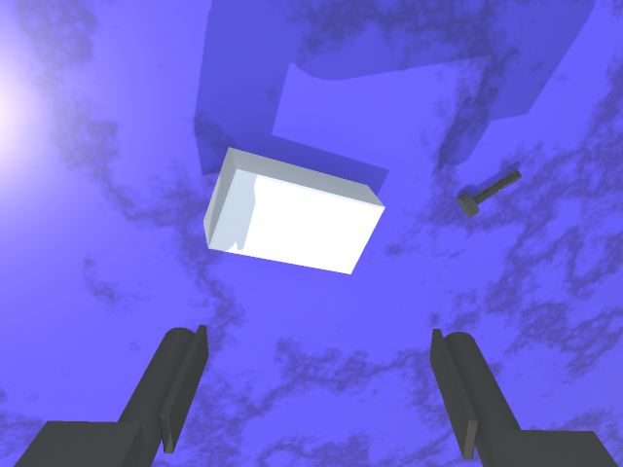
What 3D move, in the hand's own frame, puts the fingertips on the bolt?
Right 7.3 cm, up 2.2 cm, forward 8.8 cm

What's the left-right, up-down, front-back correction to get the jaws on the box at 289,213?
Left 1.2 cm, up 3.0 cm, forward 4.6 cm

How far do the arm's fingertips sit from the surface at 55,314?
12.7 cm

